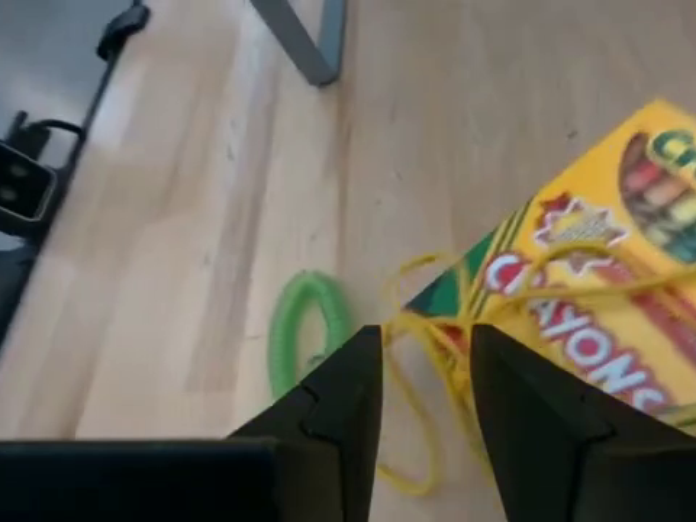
depth of the spot at pixel (335, 116)
23.9 centimetres
depth of the spot at pixel (90, 235)
30.8 centimetres
depth of the spot at pixel (431, 224)
18.1 centimetres
depth of the spot at pixel (386, 460)
14.9 centimetres
depth of the spot at pixel (277, 296)
20.4 centimetres
depth of the spot at pixel (263, 157)
25.4 centimetres
What's the as-the-crow-flies distance from the spot at pixel (90, 235) to the spot at pixel (276, 293)?
17.1 centimetres
